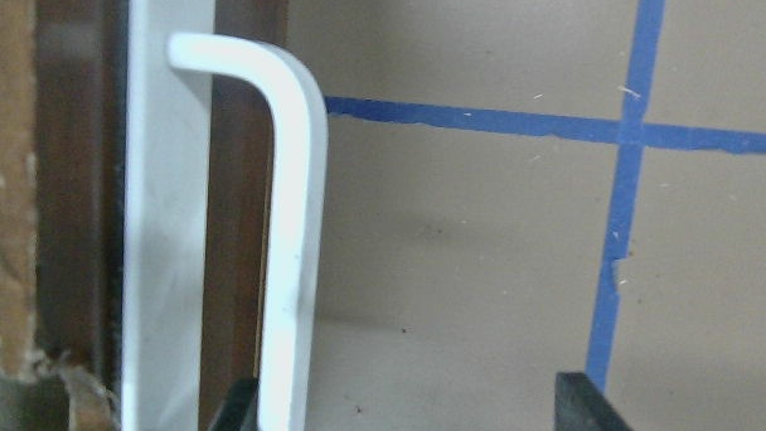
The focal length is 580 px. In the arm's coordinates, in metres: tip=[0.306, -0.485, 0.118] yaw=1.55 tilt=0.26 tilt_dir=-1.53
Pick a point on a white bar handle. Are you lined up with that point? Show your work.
White bar handle: at (292, 260)
Spot straight below the gripper: (458, 280)
Gap right in the image ≈ -0.015 m
Gap up in the image ≈ 0.049 m
Image right, in the arm's axes = (cos(yaw), sin(yaw)) = (cos(1.55), sin(1.55)) = (0.021, 1.000)
Image up, in the arm's axes = (-sin(yaw), cos(yaw)) = (-1.000, 0.021)
Move = gap right * image right + gap up * image up = -0.015 * (0.021, 1.000) + 0.049 * (-1.000, 0.021) = (-0.049, -0.014) m
New position = tip + move = (0.306, -0.485) + (-0.049, -0.014) = (0.257, -0.499) m
Length of the move = sqrt((-0.049)^2 + (-0.014)^2) = 0.051 m
Lined up (within 0.02 m)? 0.051 >= 0.02, so no
